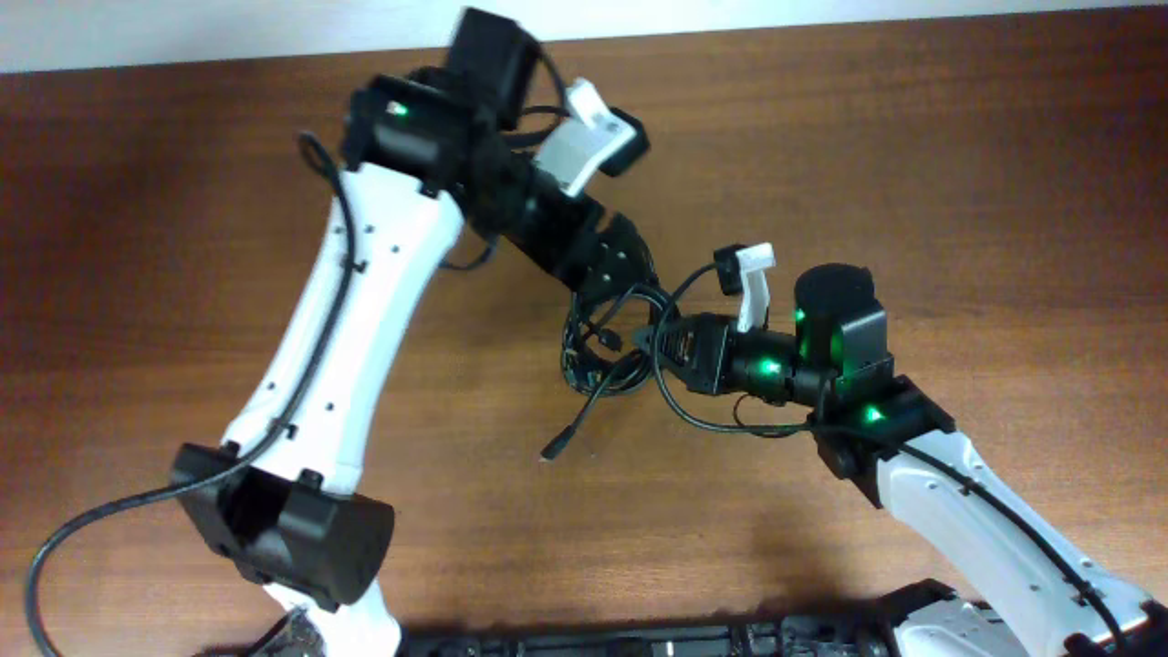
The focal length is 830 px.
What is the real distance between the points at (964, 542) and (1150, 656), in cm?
10.8
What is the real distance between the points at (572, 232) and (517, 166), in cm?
6.2
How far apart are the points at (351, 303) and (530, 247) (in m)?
0.20
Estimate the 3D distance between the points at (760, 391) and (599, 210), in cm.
21.6
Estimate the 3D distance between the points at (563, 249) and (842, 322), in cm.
20.7
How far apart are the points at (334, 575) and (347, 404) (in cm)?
9.4
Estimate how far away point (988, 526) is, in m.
0.51
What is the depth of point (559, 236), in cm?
61.4
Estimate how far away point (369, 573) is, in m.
0.51
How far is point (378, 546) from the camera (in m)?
0.51
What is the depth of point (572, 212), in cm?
61.2
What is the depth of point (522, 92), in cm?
56.7
